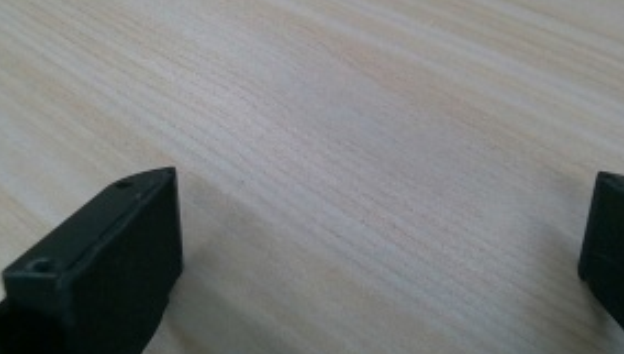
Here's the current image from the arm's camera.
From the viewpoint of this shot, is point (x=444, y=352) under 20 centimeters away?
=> Yes
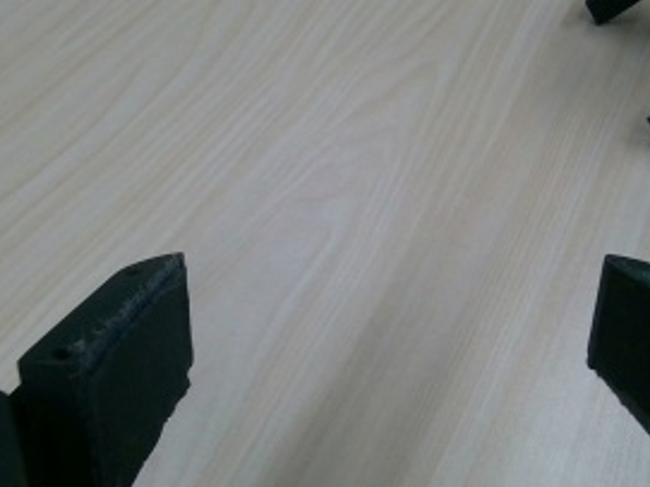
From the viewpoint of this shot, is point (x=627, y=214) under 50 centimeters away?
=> Yes
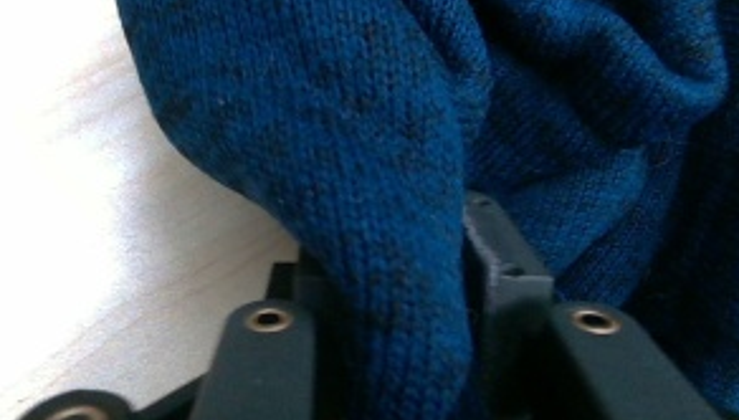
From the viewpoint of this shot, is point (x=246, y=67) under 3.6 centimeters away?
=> No
